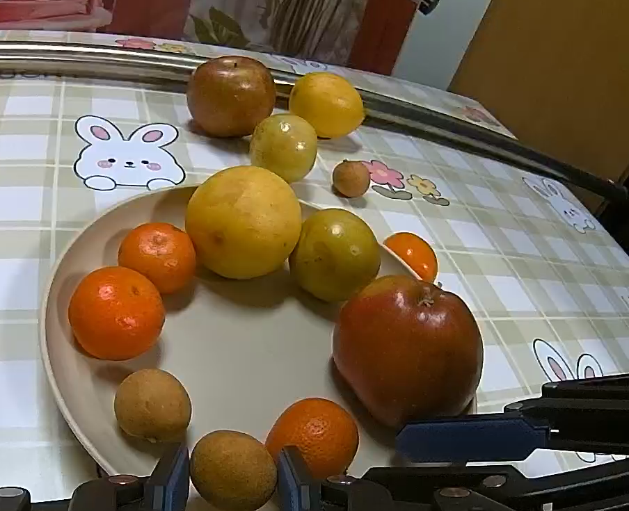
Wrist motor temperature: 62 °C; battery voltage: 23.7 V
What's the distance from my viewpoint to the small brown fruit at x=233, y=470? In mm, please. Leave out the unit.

135

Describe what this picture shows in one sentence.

A robot gripper reaches over a table with a checked, bunny-patterned cloth, where assorted round fruits sit on and around a light-coloured plate.

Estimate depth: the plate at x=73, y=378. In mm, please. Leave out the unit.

174

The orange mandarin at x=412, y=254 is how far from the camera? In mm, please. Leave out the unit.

300

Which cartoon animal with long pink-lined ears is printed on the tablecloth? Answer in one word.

Rabbit

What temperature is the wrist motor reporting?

62 °C

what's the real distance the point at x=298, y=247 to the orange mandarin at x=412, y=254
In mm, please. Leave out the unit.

78

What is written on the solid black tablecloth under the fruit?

The tablecloth isn't solid black; it's a light checked cloth with cartoon bunnies.

